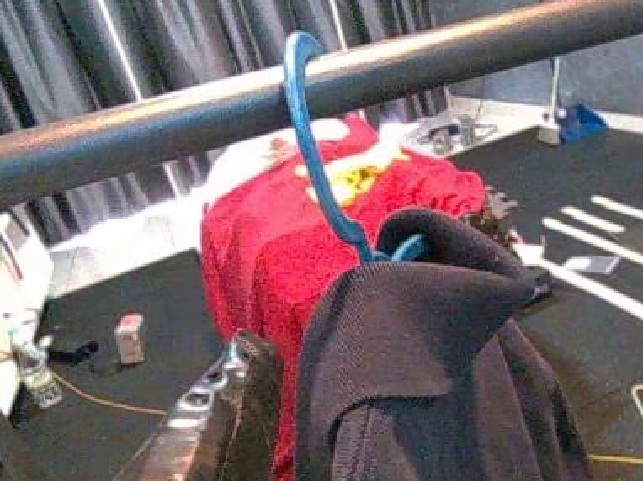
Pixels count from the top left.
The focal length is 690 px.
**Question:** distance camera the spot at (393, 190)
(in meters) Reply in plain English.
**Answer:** The camera sees the spot at (393, 190) at a depth of 1.255 m.

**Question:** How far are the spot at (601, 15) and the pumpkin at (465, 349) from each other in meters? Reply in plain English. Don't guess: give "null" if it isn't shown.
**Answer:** null

